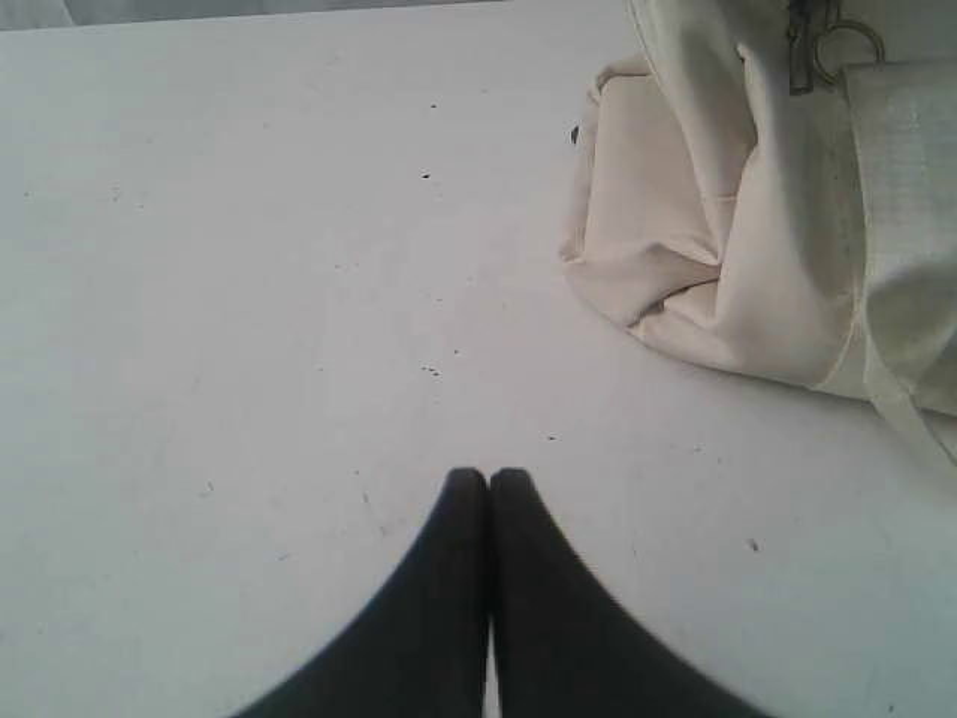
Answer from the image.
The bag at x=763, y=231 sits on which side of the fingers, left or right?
right
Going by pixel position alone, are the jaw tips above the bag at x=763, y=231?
no
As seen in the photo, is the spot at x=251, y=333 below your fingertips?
no
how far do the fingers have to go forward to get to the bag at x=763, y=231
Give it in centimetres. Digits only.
14.3
